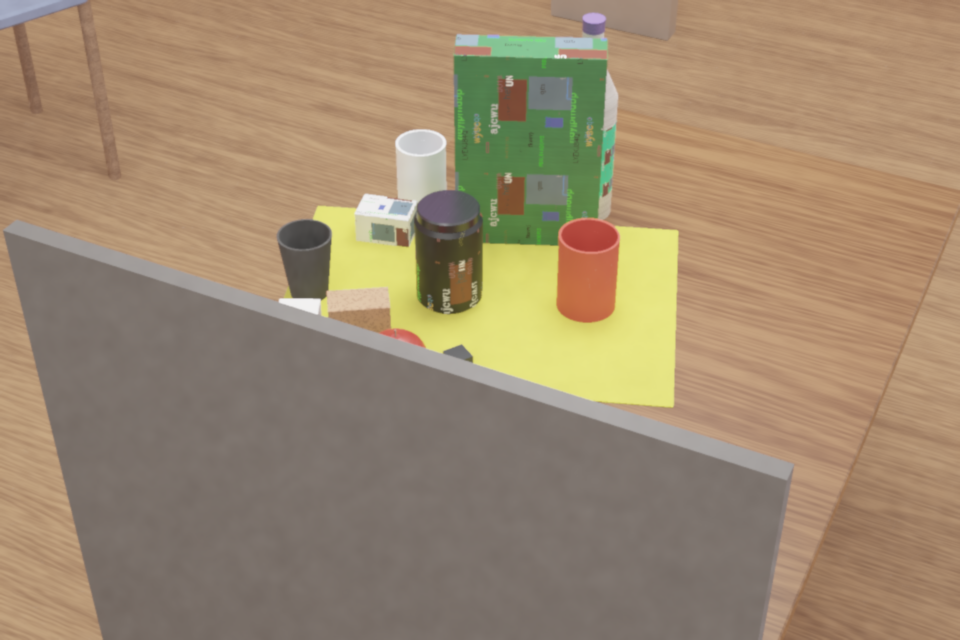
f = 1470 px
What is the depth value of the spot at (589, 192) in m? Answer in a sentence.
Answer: It's about 1.98m away.
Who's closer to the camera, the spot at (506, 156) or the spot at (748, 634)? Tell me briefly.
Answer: Looks like the spot at (748, 634).
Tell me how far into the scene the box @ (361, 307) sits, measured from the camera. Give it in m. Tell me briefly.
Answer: Close to 1.84m.
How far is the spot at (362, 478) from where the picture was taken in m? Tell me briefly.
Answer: Close to 1.36m.
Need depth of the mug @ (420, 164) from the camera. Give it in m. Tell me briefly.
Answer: Around 2.05m.
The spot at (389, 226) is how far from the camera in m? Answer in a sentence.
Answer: Its depth is about 2.02m.
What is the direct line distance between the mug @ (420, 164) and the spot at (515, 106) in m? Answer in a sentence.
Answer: They're about 0.20m apart.
